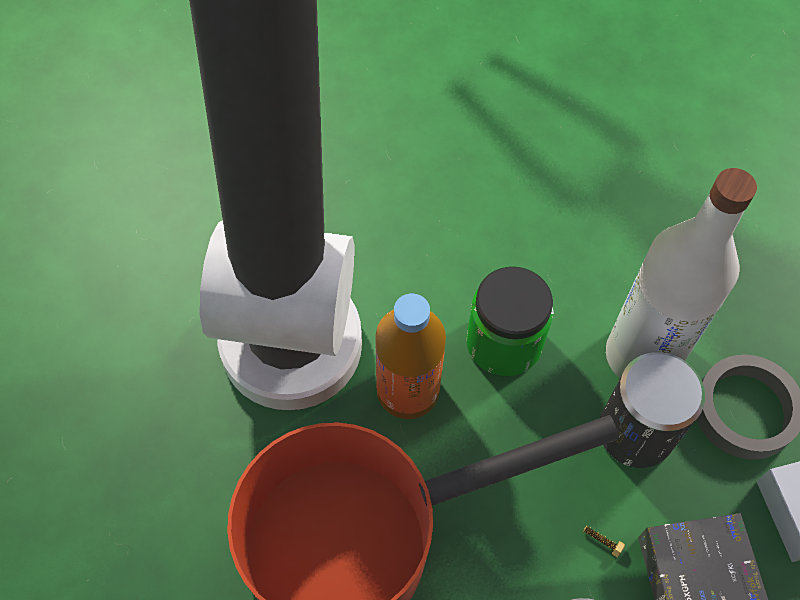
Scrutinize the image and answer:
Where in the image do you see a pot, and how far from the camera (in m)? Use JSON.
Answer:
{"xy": [358, 509], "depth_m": 0.922}

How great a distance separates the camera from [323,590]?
887mm

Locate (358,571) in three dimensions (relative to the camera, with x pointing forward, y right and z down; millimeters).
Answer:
(896, -37, 244)

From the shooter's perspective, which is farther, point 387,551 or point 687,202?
point 687,202

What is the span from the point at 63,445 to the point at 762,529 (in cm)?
66.1

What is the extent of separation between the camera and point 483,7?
121.6 centimetres

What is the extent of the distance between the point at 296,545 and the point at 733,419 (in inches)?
17.22

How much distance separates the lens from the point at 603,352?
39.49 inches

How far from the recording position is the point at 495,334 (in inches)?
36.25

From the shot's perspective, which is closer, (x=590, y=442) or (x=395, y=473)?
(x=590, y=442)

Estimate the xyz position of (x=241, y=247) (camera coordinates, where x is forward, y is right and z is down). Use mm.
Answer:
(798, -127, -42)

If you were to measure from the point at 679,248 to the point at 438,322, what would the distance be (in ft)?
0.696

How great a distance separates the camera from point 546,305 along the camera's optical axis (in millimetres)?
918

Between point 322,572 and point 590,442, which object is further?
point 322,572

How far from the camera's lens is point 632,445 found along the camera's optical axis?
90.1 cm

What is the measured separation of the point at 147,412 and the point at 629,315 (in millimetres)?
468

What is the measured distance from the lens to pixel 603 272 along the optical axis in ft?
3.431

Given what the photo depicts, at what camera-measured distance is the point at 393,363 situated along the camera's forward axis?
2.826 feet

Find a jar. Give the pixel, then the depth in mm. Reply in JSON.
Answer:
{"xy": [509, 321], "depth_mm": 910}
